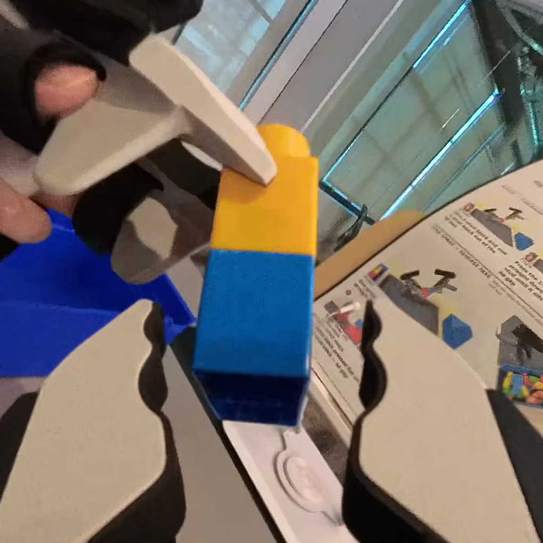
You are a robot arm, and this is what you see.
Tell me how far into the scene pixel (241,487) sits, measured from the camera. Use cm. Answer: Its depth is about 45 centimeters.
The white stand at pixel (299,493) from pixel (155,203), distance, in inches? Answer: About 17 inches apart.
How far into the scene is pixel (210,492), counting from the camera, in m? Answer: Somewhere near 0.41 meters.
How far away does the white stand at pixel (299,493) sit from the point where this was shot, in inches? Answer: Somewhere near 19 inches.
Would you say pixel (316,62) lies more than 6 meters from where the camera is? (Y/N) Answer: N
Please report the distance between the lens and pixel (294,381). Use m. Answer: Depth: 0.11 meters.
